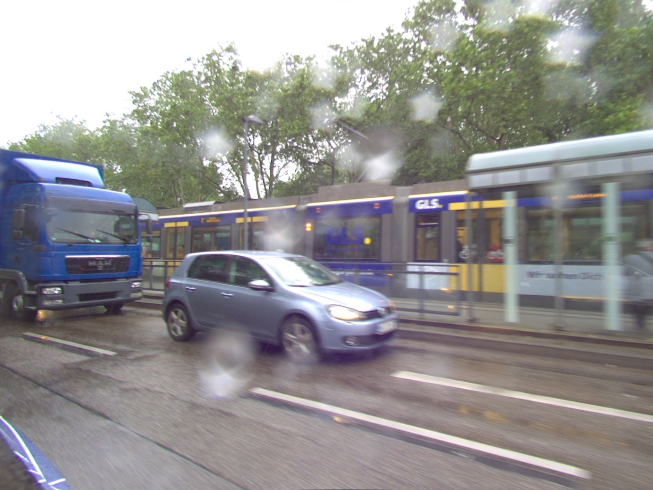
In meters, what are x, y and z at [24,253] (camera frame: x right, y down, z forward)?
(-6.46, 0.18, 9.07)

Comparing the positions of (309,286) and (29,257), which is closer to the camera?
(309,286)

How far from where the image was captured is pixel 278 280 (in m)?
6.82

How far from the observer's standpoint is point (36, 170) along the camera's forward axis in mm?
9810

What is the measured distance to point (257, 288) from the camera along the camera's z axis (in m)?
5.57

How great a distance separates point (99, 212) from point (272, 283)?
6.18 meters

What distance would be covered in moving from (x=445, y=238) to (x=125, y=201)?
792 cm

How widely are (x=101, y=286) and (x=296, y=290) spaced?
6.14 meters

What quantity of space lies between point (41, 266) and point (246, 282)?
4881 mm

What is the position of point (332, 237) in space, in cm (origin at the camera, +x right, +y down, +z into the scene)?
(20, -21, 1188)

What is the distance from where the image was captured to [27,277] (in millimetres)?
8964

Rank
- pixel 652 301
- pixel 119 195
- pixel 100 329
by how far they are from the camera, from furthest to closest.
1. pixel 119 195
2. pixel 100 329
3. pixel 652 301

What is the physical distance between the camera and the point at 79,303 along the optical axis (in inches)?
359

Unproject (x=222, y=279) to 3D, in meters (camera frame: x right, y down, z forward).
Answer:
(-1.56, 0.50, 6.25)

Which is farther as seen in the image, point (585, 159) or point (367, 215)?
point (367, 215)

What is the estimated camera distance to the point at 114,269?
9667 millimetres

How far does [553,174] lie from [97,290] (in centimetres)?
942

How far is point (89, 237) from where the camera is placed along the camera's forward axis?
947cm

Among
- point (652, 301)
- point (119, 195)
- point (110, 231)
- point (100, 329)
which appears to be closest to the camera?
point (652, 301)

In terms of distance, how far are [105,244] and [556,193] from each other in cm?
969

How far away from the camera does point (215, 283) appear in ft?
20.4

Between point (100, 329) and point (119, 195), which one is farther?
point (119, 195)

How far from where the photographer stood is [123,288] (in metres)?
9.91
